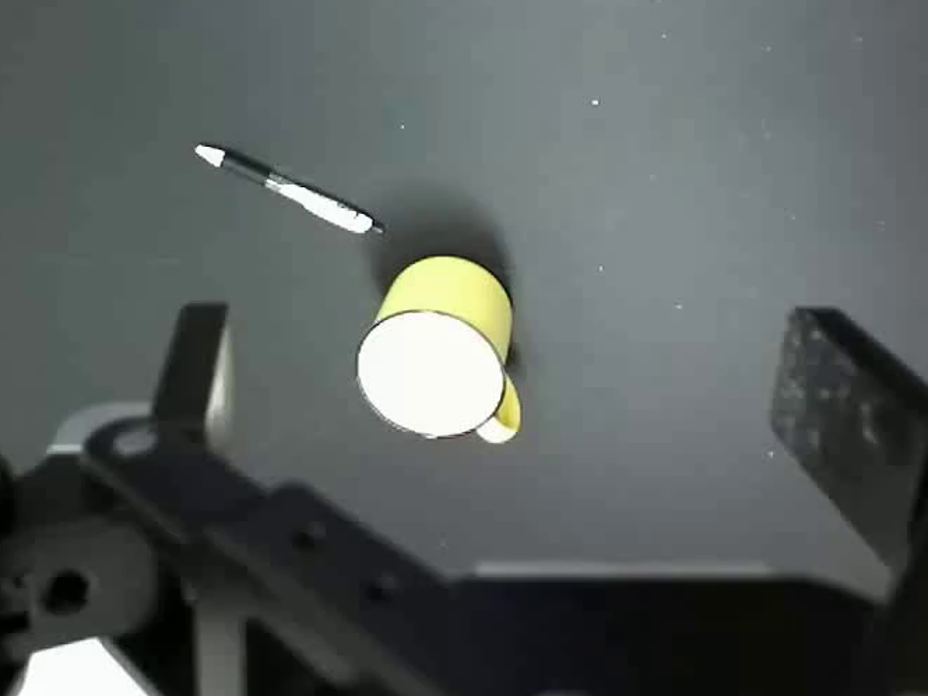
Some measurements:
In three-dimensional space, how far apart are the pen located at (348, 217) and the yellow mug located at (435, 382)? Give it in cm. 13 centimetres.
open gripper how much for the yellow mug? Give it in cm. 9 centimetres.
